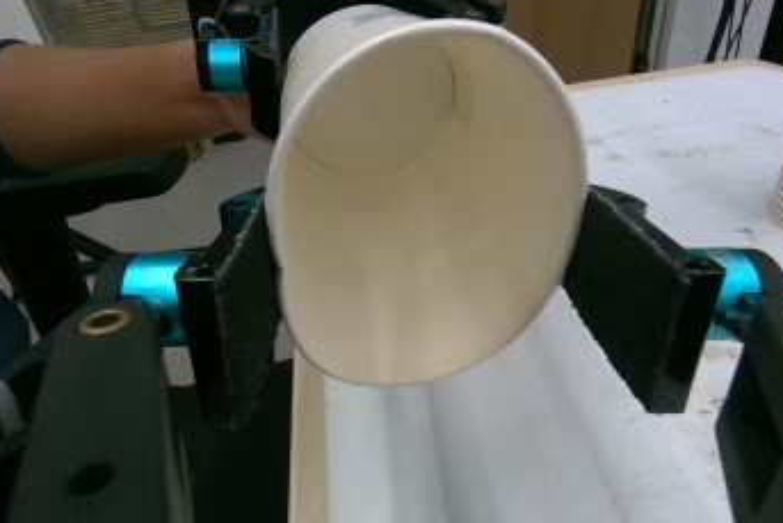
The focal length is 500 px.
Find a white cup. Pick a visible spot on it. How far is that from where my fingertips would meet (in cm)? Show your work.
Where the fingertips would meet: pixel (426, 277), depth ≈ 11.2 cm
White cup: pixel (425, 176), depth ≈ 14.9 cm
Forward = object depth − fingertip depth = 14.9 − 11.2 = 3.7 cm
Right of the fingertips ≈ 0.3 cm
Down from the fingertips ≈ -2.8 cm
Total distance = √(forward² + right² + down²) = √(3.7² + 0.3² + (-2.8)²) = 4.6 cm
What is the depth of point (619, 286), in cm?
8.7
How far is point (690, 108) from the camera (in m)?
0.475
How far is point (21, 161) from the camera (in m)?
0.342
